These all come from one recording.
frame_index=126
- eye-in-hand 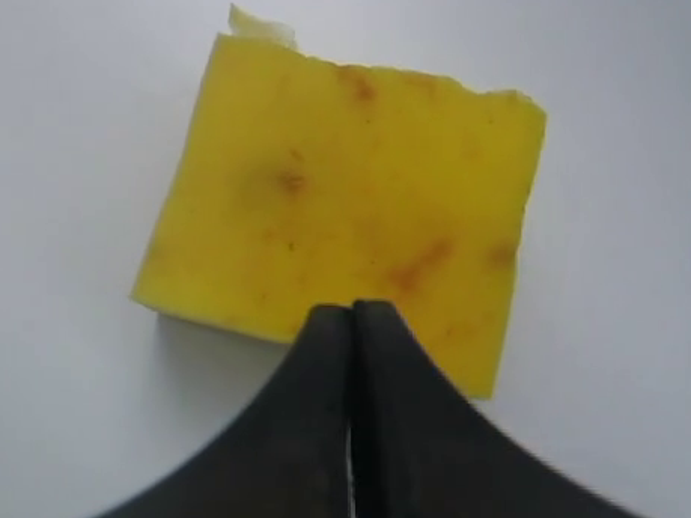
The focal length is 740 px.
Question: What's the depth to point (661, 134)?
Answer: 32.8 cm.

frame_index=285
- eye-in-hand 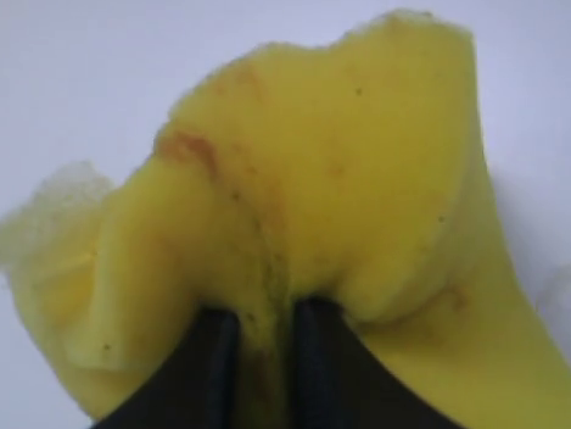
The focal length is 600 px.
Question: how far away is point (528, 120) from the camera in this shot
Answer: 17.0 cm.

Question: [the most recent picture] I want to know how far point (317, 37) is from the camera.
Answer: 21.0 cm.

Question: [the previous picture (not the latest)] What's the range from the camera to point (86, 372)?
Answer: 28.6 cm.

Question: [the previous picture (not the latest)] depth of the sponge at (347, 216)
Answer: 24.2 cm.

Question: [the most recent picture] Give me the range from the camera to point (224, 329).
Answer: 10.0 cm.

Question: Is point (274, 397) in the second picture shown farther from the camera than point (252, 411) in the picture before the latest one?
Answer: Yes.

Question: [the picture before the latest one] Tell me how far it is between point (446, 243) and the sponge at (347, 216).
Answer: 3.4 cm.

